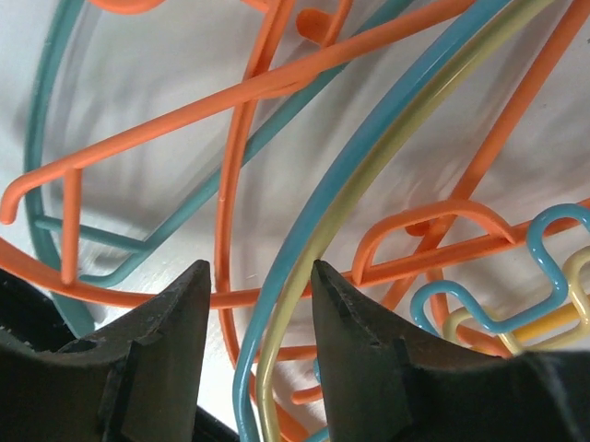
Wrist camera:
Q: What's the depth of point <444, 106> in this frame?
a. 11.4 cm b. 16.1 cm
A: b
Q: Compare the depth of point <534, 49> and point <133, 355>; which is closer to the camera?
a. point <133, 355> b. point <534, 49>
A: a
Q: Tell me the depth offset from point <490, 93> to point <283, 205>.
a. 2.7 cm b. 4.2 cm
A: a
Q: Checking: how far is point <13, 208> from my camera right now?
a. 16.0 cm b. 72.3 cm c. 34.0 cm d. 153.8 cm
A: a
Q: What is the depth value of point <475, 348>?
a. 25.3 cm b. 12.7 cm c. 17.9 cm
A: c
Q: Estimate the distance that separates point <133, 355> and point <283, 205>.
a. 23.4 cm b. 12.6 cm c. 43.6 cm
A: b
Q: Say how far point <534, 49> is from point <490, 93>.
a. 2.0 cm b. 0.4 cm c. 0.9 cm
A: a
